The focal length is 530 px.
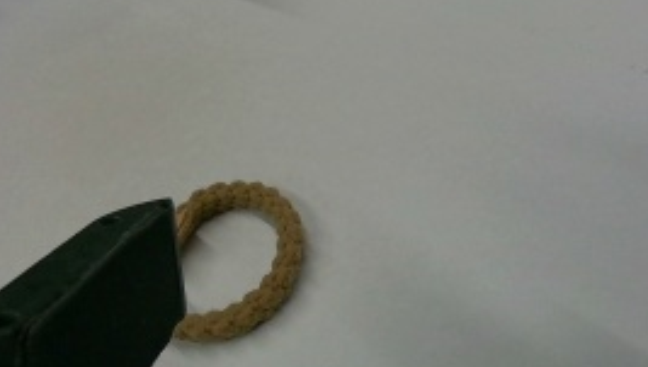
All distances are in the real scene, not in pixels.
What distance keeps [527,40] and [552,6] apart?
0.93 inches

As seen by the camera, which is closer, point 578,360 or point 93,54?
point 578,360

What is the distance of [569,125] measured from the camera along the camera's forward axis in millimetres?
165

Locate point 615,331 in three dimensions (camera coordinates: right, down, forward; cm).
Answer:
(7.0, 3.6, 12.0)

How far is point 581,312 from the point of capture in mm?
125

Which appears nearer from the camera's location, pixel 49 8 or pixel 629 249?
pixel 629 249

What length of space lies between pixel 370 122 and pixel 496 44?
0.061m

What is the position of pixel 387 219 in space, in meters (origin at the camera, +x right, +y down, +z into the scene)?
(0.020, 0.011, 0.163)

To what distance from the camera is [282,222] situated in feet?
0.553

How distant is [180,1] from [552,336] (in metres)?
0.269

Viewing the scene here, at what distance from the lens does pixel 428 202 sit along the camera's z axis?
162 mm

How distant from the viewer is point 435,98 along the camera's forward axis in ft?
0.629

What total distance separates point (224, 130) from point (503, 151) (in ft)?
0.364

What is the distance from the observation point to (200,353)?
154 millimetres

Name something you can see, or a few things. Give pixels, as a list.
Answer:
- ring (243, 258)

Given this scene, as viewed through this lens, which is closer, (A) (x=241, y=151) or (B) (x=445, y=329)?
(B) (x=445, y=329)

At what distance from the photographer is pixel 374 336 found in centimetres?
14.0

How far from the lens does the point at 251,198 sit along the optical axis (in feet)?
0.592
